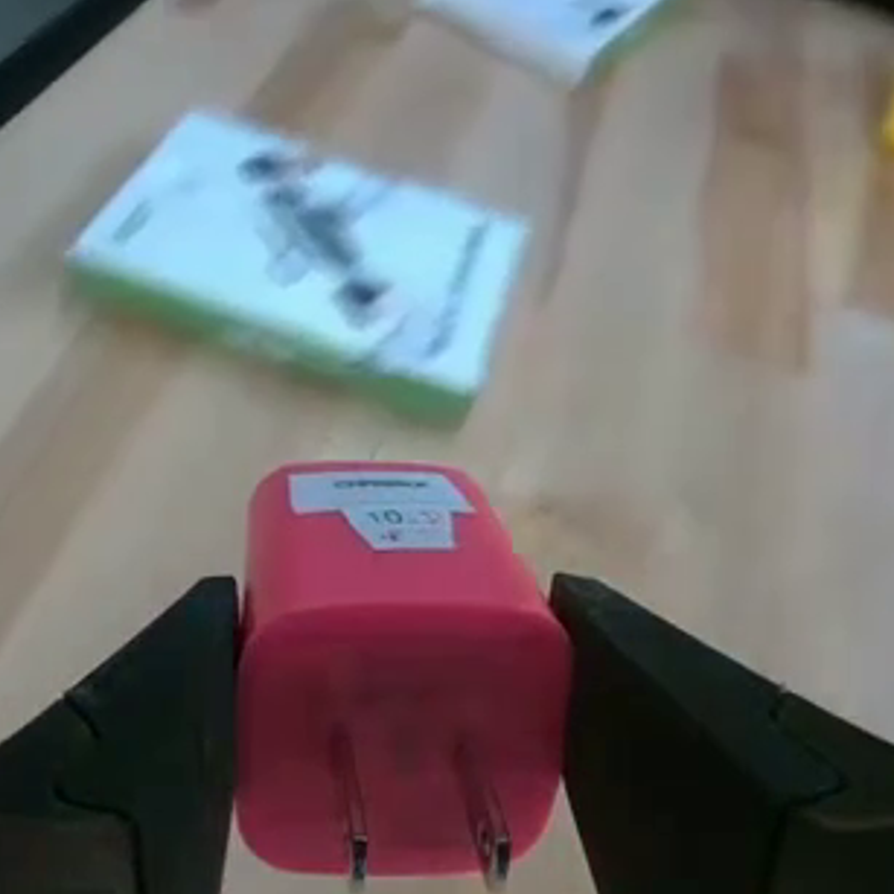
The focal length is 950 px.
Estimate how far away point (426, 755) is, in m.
0.093
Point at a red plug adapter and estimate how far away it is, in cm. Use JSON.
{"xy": [406, 650], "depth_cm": 8.8}
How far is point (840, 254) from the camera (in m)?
0.345
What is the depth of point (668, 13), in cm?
45.1
